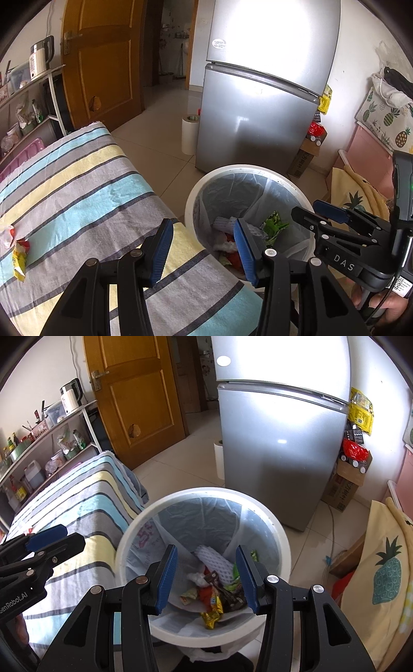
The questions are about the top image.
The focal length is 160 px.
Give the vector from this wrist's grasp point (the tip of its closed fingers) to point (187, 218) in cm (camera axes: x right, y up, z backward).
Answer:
(-2.4, -2.0, -9.5)

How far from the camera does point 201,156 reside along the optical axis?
33.99 inches

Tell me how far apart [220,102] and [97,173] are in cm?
56.2

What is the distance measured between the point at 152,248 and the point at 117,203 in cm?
12.9

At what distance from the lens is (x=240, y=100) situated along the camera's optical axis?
56.5cm

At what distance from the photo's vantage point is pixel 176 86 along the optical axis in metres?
2.409

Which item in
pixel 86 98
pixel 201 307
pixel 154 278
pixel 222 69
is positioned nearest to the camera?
pixel 154 278

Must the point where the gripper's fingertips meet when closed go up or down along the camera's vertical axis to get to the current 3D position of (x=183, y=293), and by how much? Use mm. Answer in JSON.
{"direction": "down", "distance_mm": 72}

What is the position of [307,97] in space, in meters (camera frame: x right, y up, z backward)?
(0.389, 0.317, -0.445)

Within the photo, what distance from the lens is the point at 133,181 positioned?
21.1 cm

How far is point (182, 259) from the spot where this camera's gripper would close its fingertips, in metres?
0.053

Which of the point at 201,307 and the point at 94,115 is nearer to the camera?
the point at 201,307

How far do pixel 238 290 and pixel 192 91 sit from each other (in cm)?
260.0

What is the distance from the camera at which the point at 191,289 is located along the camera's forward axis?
0.414ft

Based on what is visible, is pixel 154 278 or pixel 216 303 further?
pixel 216 303

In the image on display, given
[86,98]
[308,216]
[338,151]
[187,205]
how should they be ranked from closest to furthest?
1. [308,216]
2. [187,205]
3. [86,98]
4. [338,151]

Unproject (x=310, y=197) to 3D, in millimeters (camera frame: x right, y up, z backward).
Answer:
(728, -117, -923)

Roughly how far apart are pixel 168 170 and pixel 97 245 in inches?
32.81

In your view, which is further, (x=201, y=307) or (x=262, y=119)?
(x=262, y=119)

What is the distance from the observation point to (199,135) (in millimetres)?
771

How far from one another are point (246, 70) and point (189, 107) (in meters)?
1.369

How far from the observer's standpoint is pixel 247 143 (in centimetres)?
68.7

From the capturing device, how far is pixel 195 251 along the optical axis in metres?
0.155

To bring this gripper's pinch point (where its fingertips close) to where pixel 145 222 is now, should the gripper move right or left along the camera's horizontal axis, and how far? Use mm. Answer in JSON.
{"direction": "left", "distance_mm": 69}

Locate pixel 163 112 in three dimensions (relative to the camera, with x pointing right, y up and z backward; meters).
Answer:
(-0.445, 0.739, -1.561)

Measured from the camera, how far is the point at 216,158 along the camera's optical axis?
0.827 metres

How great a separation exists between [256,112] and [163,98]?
177.1 centimetres
